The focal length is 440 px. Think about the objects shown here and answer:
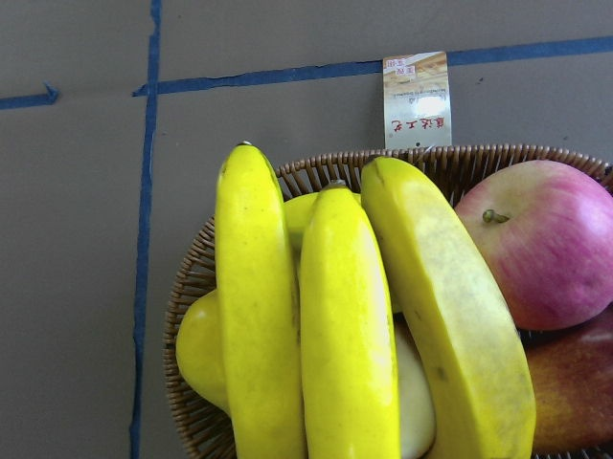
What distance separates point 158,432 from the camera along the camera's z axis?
0.317 metres

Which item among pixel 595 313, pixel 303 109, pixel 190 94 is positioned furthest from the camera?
pixel 190 94

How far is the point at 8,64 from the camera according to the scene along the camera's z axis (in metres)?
0.384

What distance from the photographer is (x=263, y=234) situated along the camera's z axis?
0.206 metres

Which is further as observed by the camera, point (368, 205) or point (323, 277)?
point (368, 205)

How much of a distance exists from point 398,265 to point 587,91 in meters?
0.188

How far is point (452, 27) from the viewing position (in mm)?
303

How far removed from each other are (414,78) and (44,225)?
0.307m

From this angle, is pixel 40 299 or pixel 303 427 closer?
pixel 303 427

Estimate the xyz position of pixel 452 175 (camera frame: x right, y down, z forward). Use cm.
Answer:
(8.5, -3.1, 26.0)

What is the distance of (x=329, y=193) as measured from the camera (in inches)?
8.23

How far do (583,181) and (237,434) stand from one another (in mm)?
196

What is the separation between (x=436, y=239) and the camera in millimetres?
197

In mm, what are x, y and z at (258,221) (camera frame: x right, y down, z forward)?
(-23, -3, 208)

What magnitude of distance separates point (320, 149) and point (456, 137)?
0.301 ft

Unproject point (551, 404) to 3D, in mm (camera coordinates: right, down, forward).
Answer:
(117, 84, 212)

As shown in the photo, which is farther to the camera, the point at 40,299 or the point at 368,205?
the point at 40,299

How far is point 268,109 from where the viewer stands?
32.6 centimetres

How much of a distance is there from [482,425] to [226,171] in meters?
0.161

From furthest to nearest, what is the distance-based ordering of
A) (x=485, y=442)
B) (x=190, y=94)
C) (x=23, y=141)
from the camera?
(x=23, y=141) > (x=190, y=94) > (x=485, y=442)

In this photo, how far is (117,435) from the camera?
0.324m

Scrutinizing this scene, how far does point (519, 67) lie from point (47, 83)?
1.201 ft

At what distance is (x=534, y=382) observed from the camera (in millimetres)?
216
